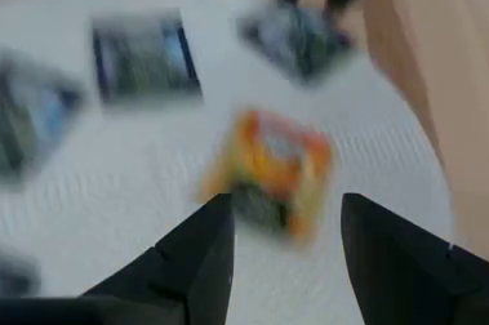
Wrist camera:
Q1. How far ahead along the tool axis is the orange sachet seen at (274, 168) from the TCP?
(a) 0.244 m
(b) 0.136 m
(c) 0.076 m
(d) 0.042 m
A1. b

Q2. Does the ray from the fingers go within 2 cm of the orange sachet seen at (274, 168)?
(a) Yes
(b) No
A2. b

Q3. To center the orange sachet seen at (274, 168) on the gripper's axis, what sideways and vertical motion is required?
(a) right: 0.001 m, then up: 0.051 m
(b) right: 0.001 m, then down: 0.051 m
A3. b

